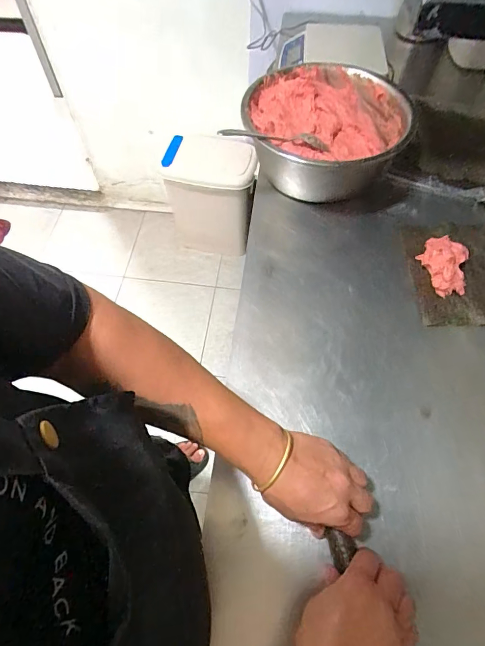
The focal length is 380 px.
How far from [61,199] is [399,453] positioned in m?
1.800

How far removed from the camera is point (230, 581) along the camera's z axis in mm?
433

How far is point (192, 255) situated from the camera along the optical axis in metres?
1.692

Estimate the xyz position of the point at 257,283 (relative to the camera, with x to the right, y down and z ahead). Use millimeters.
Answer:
(25, -65, 628)

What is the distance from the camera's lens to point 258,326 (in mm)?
586

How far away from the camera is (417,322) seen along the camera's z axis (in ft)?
1.927

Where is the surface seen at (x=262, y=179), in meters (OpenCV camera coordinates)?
(0.038, -0.277, 0.739)

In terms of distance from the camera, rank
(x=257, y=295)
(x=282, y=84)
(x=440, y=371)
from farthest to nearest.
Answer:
1. (x=282, y=84)
2. (x=257, y=295)
3. (x=440, y=371)

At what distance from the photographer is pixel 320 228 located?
68.6 centimetres

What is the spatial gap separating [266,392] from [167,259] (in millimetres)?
1314

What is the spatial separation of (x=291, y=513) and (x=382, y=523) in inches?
5.60

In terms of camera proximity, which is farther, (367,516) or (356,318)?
(356,318)

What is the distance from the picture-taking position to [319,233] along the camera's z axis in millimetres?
681

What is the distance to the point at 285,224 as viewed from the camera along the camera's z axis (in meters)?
0.690

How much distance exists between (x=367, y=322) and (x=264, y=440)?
0.301 meters

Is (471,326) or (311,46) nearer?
(471,326)

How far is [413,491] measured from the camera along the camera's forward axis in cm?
46.6

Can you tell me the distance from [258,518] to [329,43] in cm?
107.2

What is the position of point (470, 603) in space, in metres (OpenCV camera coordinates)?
(0.240, 0.296, 0.406)

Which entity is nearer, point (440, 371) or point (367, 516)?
point (367, 516)

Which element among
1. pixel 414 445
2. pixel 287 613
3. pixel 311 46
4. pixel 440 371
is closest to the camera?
pixel 287 613

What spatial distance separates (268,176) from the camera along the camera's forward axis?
27.95 inches

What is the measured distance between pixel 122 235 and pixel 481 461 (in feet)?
5.455
